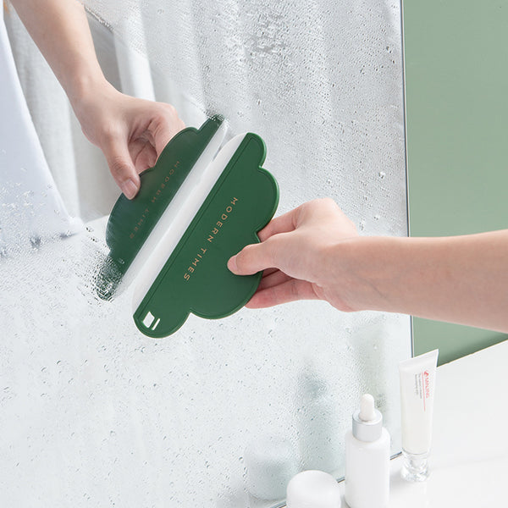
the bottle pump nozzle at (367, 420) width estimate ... 1.0 in.
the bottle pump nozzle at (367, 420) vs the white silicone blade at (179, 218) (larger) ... The white silicone blade.
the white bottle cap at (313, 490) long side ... 1.8 in.
